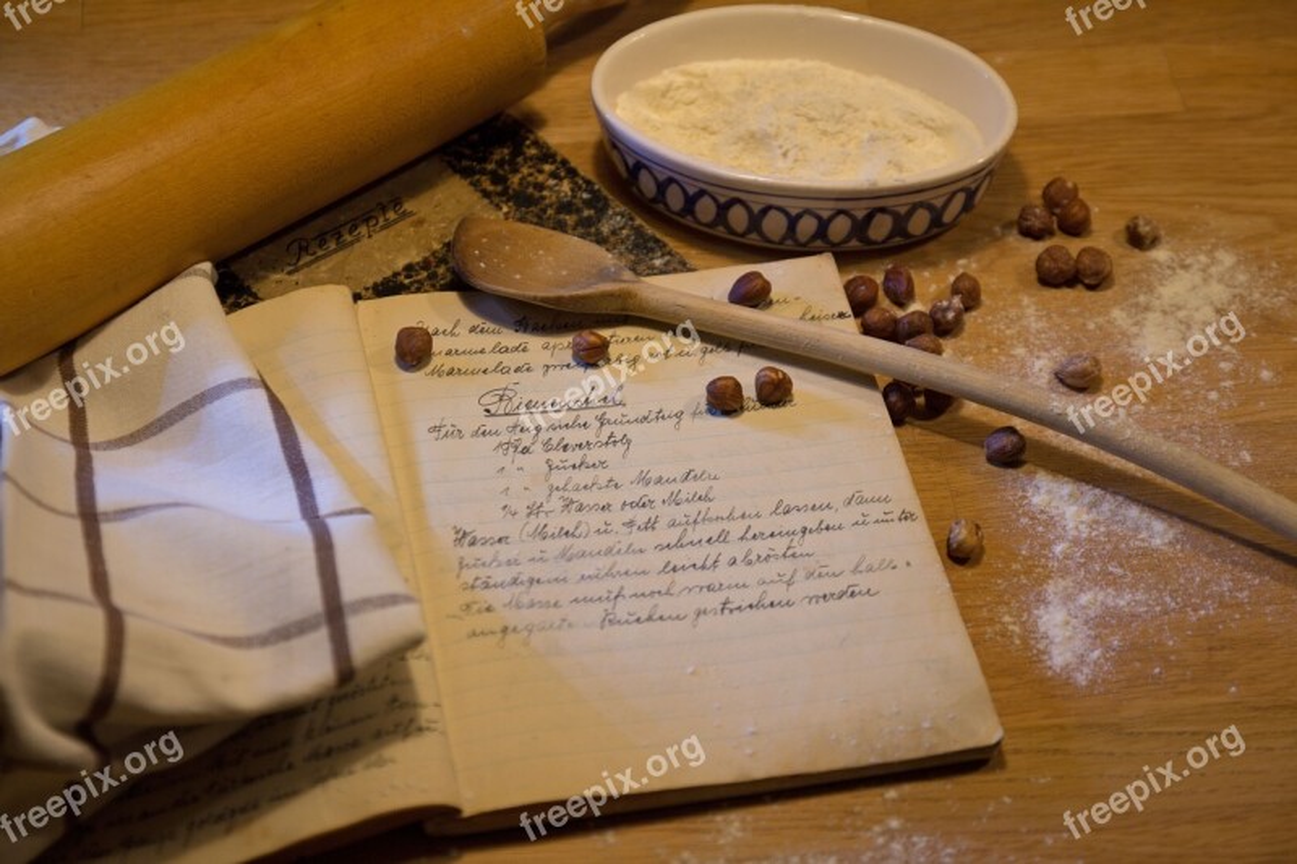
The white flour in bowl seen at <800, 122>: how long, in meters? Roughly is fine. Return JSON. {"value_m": 0.14}
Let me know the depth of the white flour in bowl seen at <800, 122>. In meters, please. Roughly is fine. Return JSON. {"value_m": 0.59}
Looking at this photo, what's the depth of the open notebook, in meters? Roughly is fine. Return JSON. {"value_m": 0.48}
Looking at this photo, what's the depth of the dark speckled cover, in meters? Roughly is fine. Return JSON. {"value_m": 0.59}
